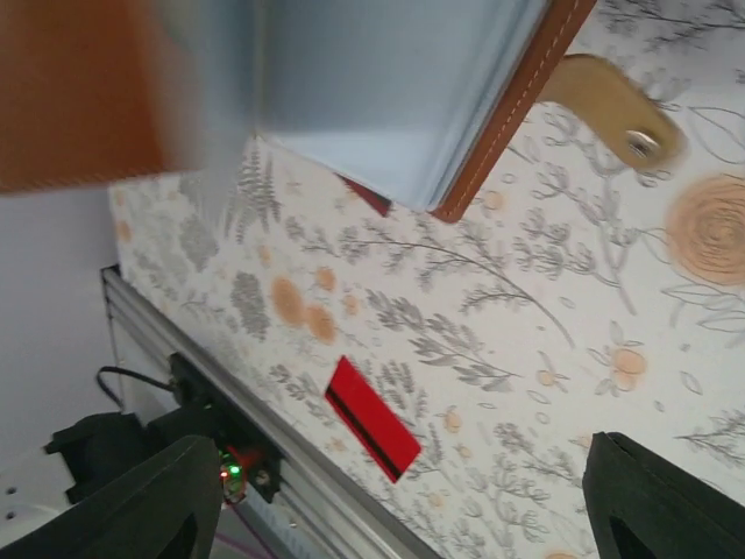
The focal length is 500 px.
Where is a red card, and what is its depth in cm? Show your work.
Position in the image: (387, 439)
Endpoints: (334, 373), (408, 466)
Apparent size = √((408 − 334)² + (466 − 373)²) = 119 px
Actual size ≈ 8.3 cm
Depth = focal length × actual size / apparent size = 500 × 8.3 / 119 = 34.9 cm
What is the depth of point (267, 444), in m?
0.46
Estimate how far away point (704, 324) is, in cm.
18.7
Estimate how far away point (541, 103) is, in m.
0.21
